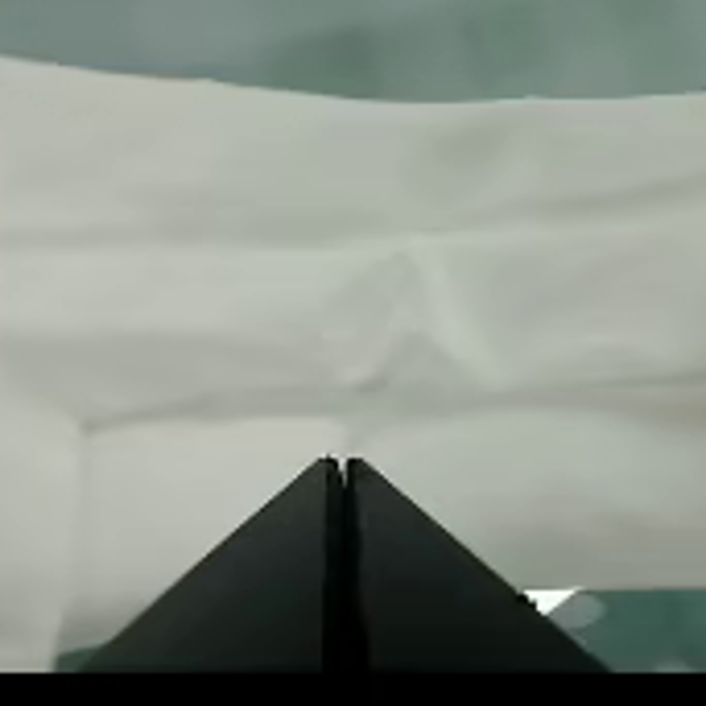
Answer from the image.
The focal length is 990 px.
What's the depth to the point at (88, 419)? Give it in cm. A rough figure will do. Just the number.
29
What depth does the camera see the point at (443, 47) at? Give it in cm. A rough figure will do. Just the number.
36
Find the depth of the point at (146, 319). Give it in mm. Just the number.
300
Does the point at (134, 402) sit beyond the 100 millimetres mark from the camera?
yes
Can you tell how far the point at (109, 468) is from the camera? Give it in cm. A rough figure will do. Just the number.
29
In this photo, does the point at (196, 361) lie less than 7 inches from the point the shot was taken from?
no
